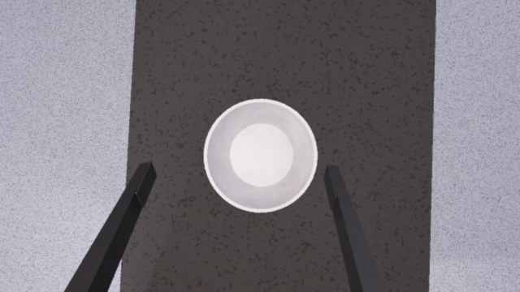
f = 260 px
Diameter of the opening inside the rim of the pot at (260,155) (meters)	0.160
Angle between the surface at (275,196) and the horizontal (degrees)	75
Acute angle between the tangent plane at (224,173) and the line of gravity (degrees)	17
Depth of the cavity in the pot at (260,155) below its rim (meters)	0.089
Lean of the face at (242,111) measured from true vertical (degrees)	10
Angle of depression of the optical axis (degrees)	88
